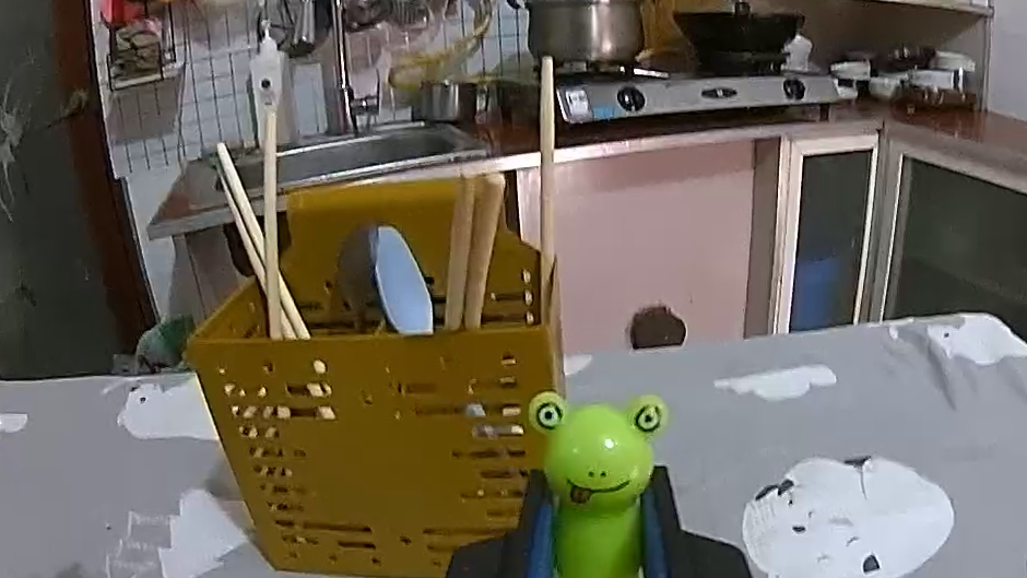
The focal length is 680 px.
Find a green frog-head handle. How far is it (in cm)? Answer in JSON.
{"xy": [600, 449], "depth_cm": 11.0}
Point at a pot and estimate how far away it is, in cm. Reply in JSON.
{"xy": [581, 20], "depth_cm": 123.7}
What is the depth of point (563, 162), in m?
1.18
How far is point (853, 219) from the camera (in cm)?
152.1
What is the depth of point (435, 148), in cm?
120.3
